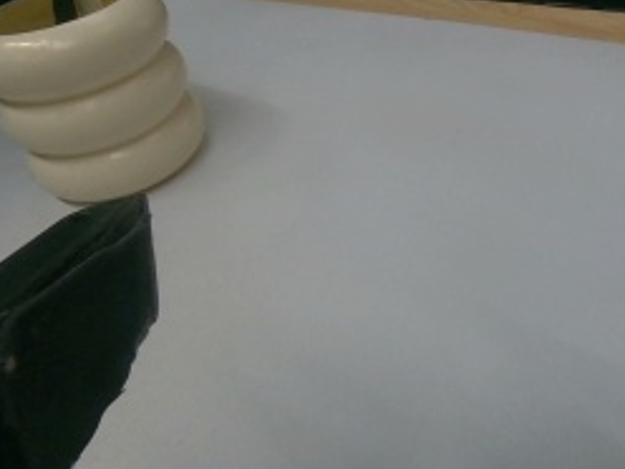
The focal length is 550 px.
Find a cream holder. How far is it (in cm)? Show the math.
Location: (84, 76)
Opposite edges: (1, 122), (181, 58)
Apparent span = sqrt((181 - 1)^2 + (122 - 58)^2) = 191 px
Actual span: about 9.6 cm
Depth = focal length * actual span / apparent span = 550 * 9.6 / 191 = 27.6 cm
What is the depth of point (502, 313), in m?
0.214
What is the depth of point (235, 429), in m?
0.193
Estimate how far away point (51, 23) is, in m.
0.318
